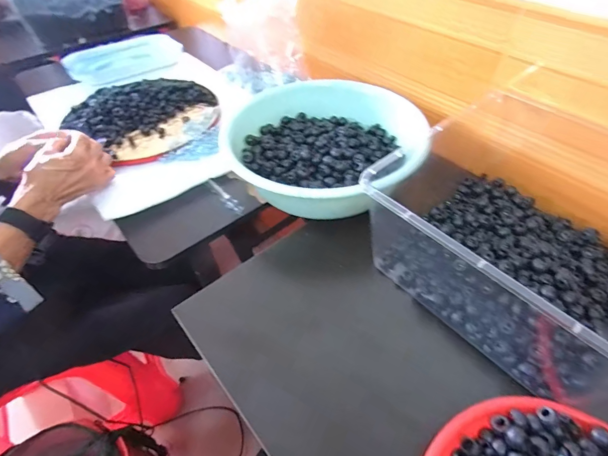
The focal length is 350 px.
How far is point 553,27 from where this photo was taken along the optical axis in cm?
41.0

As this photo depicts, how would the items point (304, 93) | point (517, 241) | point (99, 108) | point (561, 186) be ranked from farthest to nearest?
point (99, 108) → point (304, 93) → point (561, 186) → point (517, 241)

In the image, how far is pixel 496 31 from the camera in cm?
45.2

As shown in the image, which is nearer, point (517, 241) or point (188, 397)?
point (517, 241)

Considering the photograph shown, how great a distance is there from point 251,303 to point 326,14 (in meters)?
0.603

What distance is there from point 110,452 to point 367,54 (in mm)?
914

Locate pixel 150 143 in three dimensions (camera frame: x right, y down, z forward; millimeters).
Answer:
(-284, -156, 666)

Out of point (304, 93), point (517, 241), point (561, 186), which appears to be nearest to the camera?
point (517, 241)

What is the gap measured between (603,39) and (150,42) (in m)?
0.956

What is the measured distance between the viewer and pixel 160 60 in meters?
0.890

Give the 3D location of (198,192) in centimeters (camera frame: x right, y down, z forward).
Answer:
(-17.0, -5.7, 57.7)

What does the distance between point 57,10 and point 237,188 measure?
36.42 inches

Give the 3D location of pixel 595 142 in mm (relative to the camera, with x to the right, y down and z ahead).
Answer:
(385, -112, 445)

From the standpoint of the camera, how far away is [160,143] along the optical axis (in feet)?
2.197

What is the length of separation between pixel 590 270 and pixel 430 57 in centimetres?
41.6

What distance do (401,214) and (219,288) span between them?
24.9 centimetres

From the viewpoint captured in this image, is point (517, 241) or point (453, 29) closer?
point (517, 241)

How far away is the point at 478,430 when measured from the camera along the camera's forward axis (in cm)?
31.8

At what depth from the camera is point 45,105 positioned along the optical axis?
2.605 feet

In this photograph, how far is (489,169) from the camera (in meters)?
0.553

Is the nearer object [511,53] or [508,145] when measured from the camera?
[511,53]

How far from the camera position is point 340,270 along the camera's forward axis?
1.524 feet

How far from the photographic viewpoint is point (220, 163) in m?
0.603
